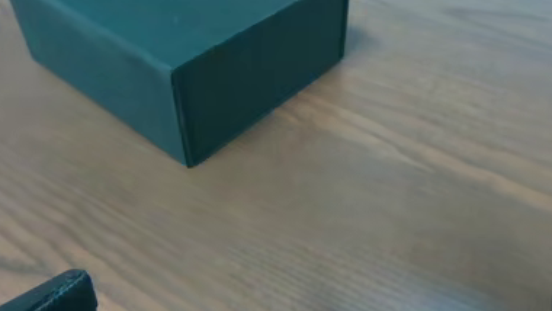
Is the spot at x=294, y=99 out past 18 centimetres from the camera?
yes

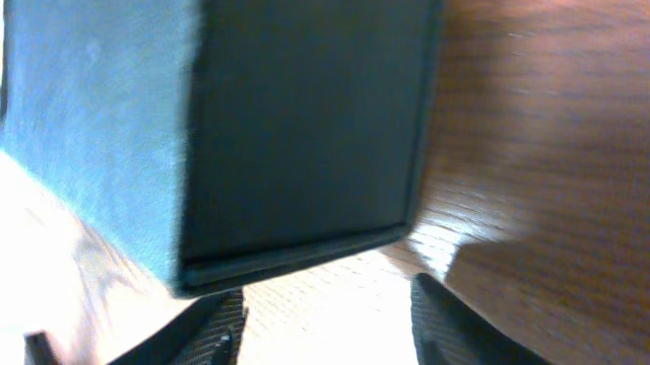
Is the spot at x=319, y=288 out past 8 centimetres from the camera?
yes

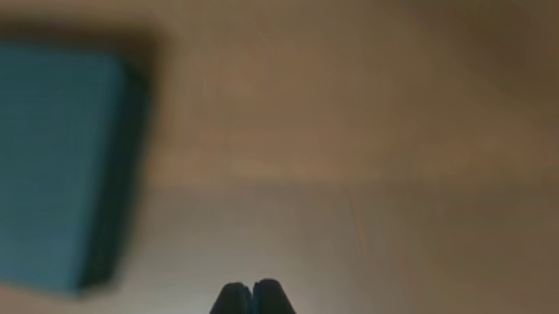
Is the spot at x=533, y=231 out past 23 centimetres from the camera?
yes

